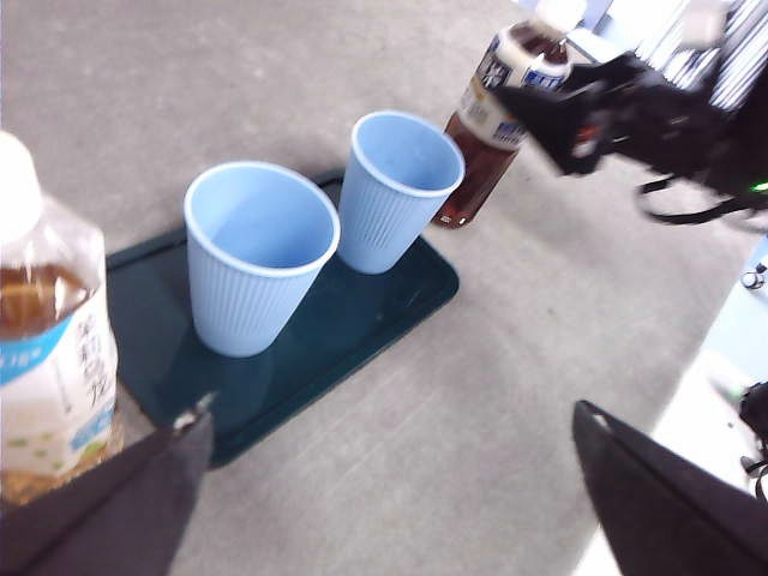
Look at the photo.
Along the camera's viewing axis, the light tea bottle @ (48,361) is 17.7 cm out.
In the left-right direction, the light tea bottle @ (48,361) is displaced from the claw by 11.3 cm to the left.
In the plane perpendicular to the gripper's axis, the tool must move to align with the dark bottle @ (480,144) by 7.0 cm to the right and 2.5 cm up.
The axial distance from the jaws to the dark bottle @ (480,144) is 35.4 cm.
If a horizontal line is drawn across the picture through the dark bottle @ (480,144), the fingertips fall below it.
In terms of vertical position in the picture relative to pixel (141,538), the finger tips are further up.
